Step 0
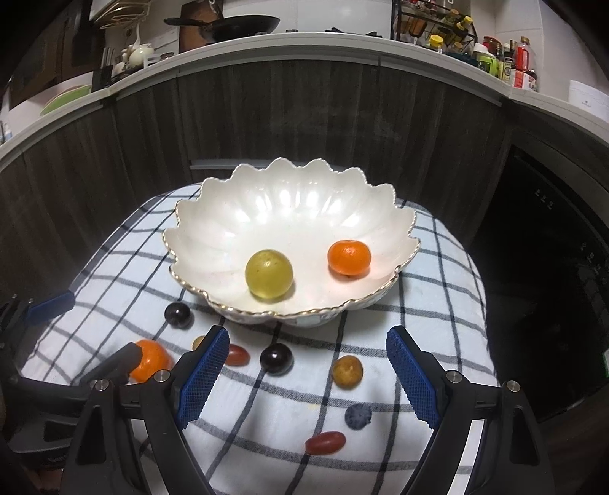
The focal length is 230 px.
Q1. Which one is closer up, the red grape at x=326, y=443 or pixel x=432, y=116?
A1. The red grape at x=326, y=443.

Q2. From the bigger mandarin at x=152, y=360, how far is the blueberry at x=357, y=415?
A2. Approx. 17.2 cm.

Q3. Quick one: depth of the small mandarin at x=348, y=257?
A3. Approx. 23.7 cm.

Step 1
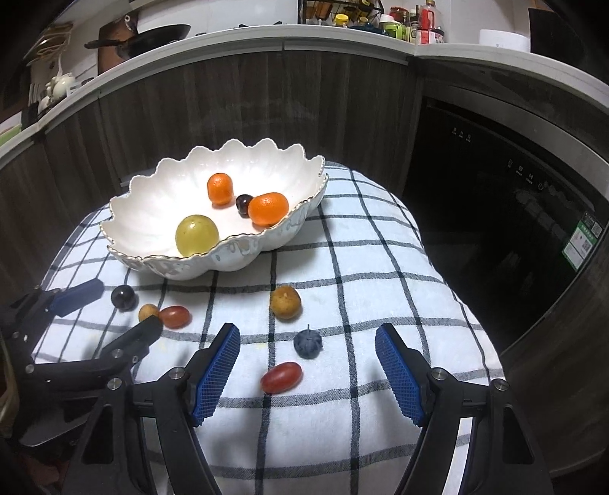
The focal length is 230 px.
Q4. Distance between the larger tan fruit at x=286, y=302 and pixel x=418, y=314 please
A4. Approx. 11.4 cm.

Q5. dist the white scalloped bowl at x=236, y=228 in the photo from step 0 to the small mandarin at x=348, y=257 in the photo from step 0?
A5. Approx. 16.8 cm.

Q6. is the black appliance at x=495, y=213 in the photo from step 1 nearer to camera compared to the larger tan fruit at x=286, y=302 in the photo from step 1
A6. No.

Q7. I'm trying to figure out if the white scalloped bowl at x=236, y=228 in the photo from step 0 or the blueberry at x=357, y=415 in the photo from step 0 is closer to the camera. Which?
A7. The blueberry.

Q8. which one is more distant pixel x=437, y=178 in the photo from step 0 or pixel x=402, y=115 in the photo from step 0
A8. Pixel x=437, y=178 in the photo from step 0.

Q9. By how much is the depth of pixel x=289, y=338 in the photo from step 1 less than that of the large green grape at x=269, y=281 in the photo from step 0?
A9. 3.5 cm.

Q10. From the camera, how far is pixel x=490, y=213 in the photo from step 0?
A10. Approx. 52.9 cm.

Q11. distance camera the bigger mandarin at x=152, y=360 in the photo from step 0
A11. Approx. 15.2 cm.

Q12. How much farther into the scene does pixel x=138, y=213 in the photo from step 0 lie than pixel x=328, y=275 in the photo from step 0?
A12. Approx. 8.6 cm.

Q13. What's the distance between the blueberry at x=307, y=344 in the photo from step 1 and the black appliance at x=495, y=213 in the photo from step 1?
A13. Approx. 45.6 cm.

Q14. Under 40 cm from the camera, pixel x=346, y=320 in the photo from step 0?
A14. Yes.

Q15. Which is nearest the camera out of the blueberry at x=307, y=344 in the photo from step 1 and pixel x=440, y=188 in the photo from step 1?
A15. The blueberry at x=307, y=344 in the photo from step 1.

